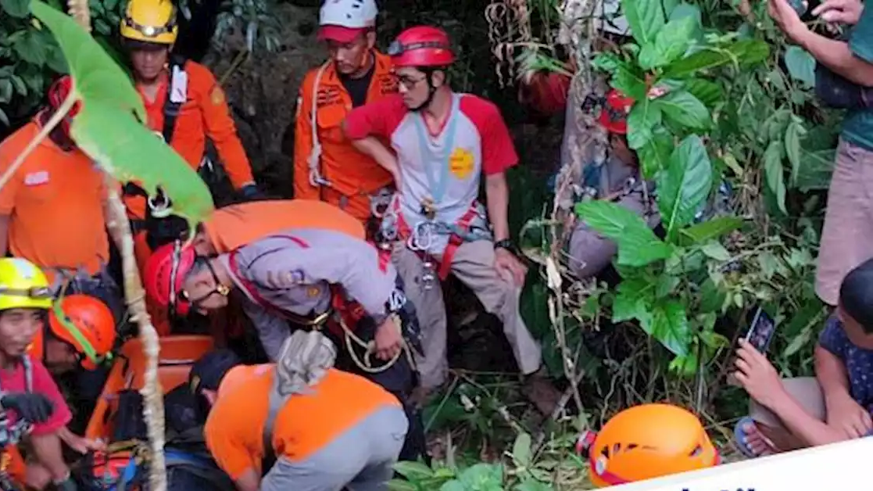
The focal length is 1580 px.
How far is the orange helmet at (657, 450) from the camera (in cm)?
385.4
